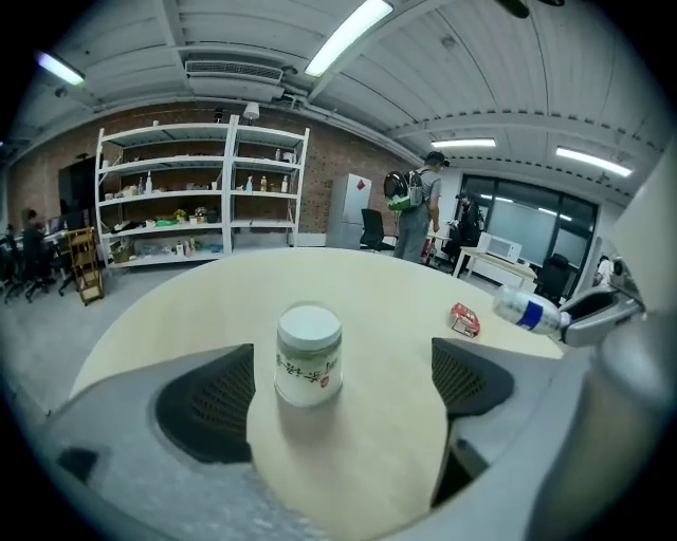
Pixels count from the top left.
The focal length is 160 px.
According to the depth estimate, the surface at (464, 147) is 2.6 m from the camera.
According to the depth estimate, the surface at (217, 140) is 1.6 m from the camera.
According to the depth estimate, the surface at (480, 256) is 1.6 m from the camera.
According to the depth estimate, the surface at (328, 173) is 2.8 m from the camera.
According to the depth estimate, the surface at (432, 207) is 1.5 m from the camera.
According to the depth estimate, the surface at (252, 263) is 0.4 m from the camera.
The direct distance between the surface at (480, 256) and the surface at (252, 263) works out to 2.2 m.
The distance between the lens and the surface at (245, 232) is 2.4 m.
